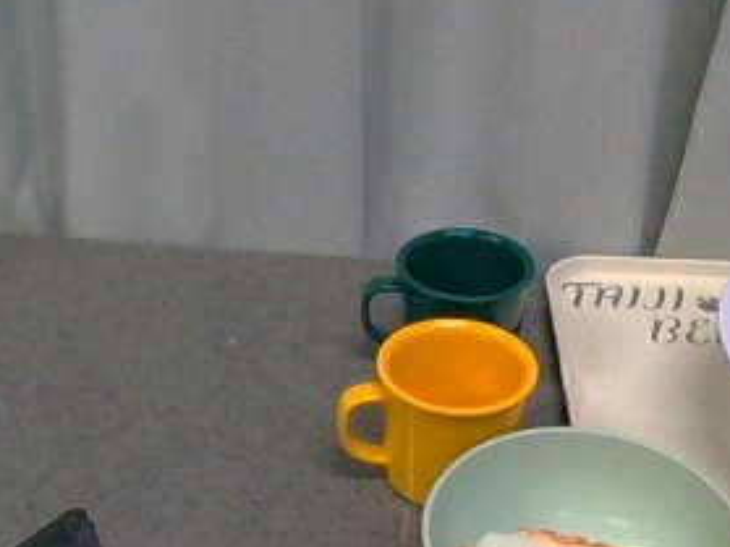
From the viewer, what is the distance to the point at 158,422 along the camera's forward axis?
572 millimetres

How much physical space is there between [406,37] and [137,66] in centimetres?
17.2

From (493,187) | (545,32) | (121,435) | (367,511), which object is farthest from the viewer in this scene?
(493,187)

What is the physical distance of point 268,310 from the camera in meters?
0.676

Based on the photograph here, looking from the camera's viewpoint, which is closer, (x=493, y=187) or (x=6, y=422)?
(x=6, y=422)

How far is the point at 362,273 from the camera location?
2.364 ft

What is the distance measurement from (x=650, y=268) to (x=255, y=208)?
0.273 metres

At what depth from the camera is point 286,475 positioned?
0.533 m

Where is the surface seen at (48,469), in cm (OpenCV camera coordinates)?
(-16.1, 10.1, 53.7)

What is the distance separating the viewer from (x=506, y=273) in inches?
23.76

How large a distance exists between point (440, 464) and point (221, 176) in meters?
0.305

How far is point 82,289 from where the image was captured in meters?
0.697

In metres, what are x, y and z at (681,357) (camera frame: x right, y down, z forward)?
(0.196, 0.052, 0.635)

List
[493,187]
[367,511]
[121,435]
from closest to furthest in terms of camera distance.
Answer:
1. [367,511]
2. [121,435]
3. [493,187]

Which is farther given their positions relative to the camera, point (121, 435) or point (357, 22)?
point (357, 22)

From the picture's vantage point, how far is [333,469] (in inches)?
21.10

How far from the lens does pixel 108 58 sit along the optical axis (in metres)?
0.683

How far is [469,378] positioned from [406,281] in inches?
2.92

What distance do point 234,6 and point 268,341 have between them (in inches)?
8.06

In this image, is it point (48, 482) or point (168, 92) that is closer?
point (48, 482)

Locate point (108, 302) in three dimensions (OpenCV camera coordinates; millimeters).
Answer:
(-164, 20, 684)

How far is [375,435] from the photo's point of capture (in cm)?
54.9

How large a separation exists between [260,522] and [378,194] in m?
0.285
